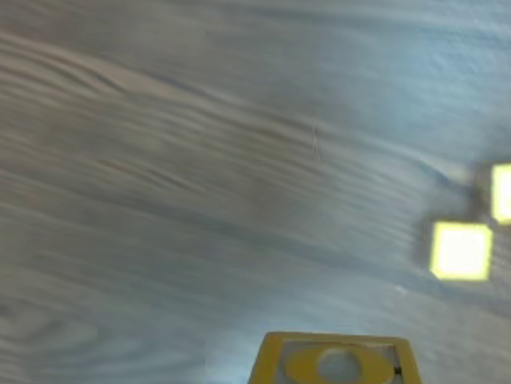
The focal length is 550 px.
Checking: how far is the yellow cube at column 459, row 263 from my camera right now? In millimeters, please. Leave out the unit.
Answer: 308
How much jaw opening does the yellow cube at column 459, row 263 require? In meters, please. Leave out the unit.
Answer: 0.033
